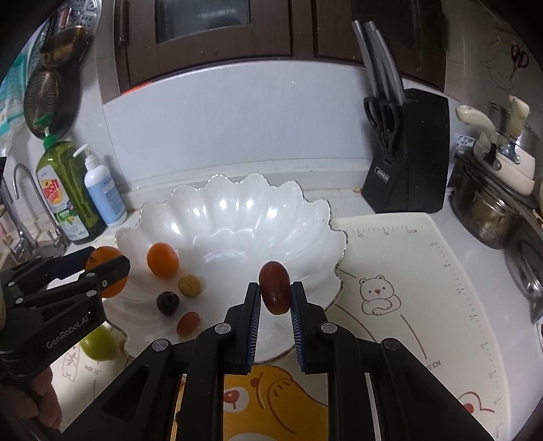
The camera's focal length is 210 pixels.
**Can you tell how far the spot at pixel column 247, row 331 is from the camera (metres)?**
0.074 metres.

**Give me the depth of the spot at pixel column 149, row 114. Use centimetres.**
28.2 centimetres.

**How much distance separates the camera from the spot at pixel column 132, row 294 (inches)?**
7.9 inches.

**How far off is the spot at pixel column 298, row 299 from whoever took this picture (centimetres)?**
9.5 centimetres.

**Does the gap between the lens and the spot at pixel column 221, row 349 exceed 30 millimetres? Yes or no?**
Yes.

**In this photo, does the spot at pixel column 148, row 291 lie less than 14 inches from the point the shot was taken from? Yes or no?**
Yes.

